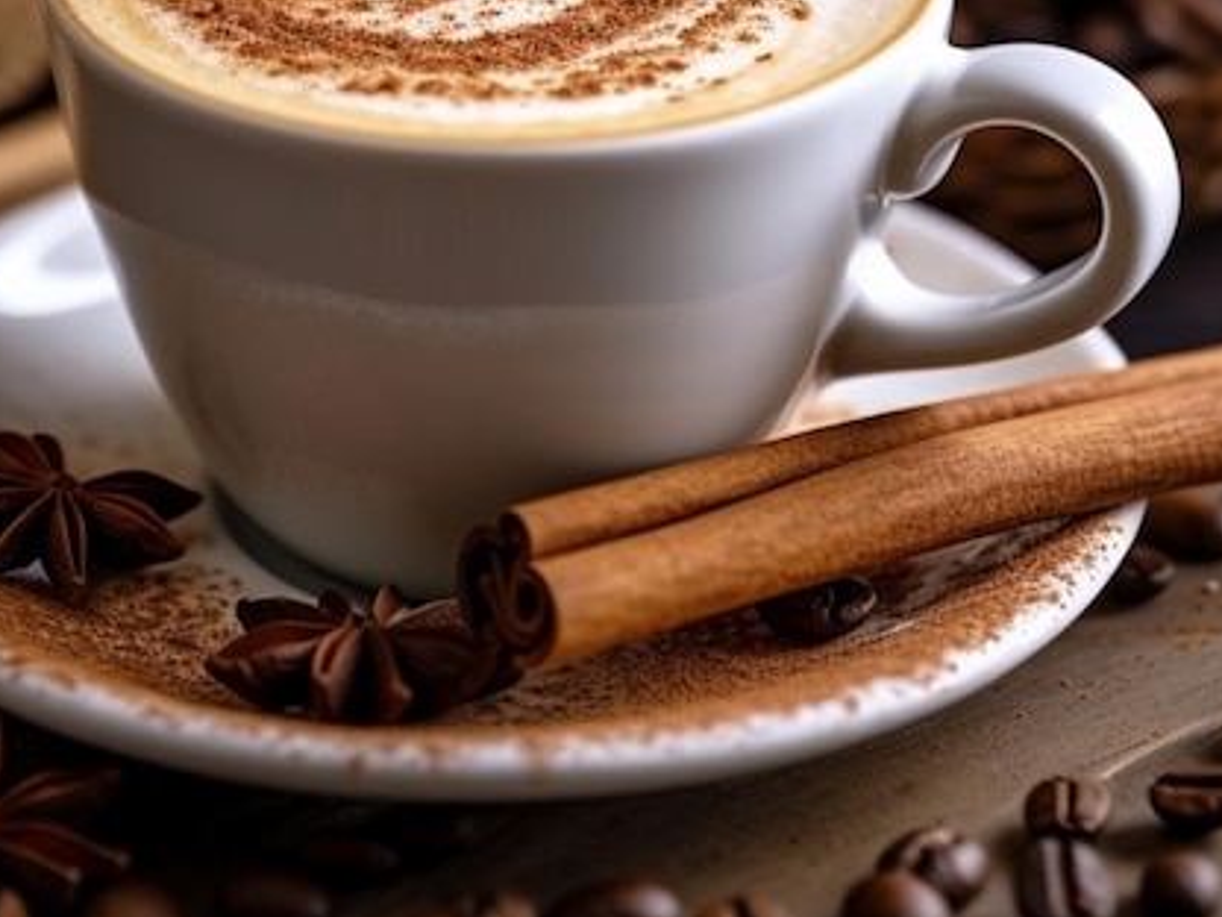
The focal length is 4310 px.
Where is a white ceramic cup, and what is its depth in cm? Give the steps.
Pixel: (553, 224)
Opposite edges: (104, 224), (1179, 189)
Size in the image = sqrt((1179 - 104)^2 + (224 - 189)^2) = 1076 px
Real size: about 10.9 cm
Distance from the camera = focal length * real size / size in the image = 4310 * 10.9 / 1076 = 43.7 cm
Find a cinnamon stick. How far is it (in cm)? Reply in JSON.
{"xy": [912, 498], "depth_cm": 44.3}
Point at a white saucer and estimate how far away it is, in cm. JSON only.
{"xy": [174, 615], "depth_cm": 45.0}
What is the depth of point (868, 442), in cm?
45.2
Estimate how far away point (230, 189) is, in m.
0.428
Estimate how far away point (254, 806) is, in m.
0.437
